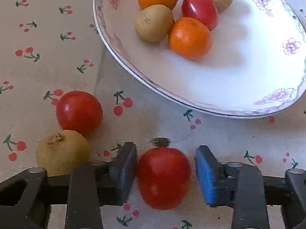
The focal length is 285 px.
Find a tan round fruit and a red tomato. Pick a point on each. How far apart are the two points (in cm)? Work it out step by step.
Tan round fruit: at (63, 152), depth ~ 13.6 cm
Red tomato: at (163, 182), depth ~ 13.5 cm
Gap in the image plane ~ 5.3 cm
Depth gap = 13.6 - 13.5 = 0.1 cm
Straight-line distance = sqrt(gap in the image plane**2 + depth gap**2) = sqrt(5.3**2 + 0.1**2) = 5.3 cm
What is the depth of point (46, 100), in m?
0.173
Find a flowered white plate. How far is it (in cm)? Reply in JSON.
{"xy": [283, 103], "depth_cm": 18.4}
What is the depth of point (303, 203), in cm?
7.0
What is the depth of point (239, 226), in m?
0.064
